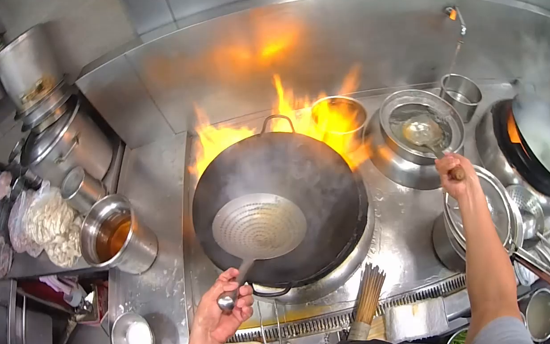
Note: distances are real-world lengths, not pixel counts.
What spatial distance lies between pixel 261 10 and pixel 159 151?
0.704m

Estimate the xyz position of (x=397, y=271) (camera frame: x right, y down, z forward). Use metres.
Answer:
(0.364, 0.291, 0.719)

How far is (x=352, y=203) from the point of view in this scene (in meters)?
0.669

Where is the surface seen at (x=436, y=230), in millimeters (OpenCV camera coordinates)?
(501, 173, 730)

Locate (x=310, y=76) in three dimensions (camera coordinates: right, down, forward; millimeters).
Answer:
(144, -406, 1105)

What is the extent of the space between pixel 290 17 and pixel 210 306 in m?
0.945

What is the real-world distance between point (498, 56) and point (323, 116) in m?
1.024

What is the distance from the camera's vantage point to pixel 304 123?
0.797 meters

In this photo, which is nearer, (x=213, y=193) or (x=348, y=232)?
(x=348, y=232)

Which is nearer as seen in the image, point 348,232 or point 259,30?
point 348,232

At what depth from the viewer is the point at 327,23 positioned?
35.85 inches

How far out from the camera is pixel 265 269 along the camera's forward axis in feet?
1.923

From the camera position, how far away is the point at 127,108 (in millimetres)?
1084

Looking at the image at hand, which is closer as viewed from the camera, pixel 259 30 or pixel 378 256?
pixel 378 256

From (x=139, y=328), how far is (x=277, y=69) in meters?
1.052

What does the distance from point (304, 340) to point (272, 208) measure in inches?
15.13

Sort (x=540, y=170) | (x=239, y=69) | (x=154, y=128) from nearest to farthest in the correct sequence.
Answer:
1. (x=540, y=170)
2. (x=239, y=69)
3. (x=154, y=128)

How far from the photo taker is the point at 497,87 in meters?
1.033

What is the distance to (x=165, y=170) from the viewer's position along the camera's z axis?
1.046 m

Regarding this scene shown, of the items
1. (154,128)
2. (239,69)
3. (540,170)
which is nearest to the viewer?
(540,170)

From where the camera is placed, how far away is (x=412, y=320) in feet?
1.750

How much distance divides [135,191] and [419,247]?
3.566ft

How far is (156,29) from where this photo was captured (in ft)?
2.726
